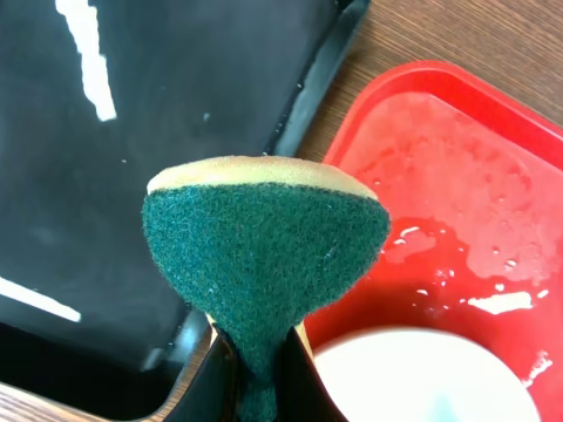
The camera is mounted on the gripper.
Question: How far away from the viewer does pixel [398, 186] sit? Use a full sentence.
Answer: The estimated depth of pixel [398, 186] from the camera is 235mm.

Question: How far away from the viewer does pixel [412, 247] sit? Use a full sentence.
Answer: The estimated depth of pixel [412, 247] from the camera is 245mm.

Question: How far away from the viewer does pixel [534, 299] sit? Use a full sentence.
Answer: The estimated depth of pixel [534, 299] from the camera is 266mm.

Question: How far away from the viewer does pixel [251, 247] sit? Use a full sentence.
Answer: The estimated depth of pixel [251, 247] from the camera is 77mm.

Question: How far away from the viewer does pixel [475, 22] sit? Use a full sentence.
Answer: The estimated depth of pixel [475, 22] from the camera is 226mm.

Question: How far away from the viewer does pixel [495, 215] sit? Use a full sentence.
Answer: The estimated depth of pixel [495, 215] from the camera is 249mm.

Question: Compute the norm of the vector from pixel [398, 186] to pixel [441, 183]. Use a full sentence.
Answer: From pixel [398, 186] to pixel [441, 183] it is 28mm.

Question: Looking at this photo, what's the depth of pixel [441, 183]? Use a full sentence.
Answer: Along the camera's viewing axis, pixel [441, 183] is 239mm out.

